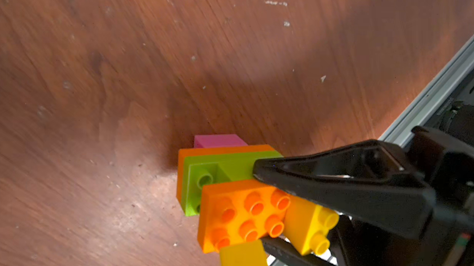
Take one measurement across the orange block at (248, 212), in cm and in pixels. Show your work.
Real size ≈ 5.0 cm
Endpoints: (199, 219), (286, 208)
Size in pixels = √((286 - 199)² + (219 - 208)²) = 88 px
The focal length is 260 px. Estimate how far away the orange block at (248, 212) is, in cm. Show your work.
Depth = focal length · real size / size in pixels = 260 · 5.0 / 88 = 14.8 cm
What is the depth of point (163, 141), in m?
0.169
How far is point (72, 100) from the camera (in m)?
0.139
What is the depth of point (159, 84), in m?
0.158
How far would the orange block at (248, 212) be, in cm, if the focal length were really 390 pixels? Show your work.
Depth = focal length · real size / size in pixels = 390 · 5.0 / 88 = 22.2 cm
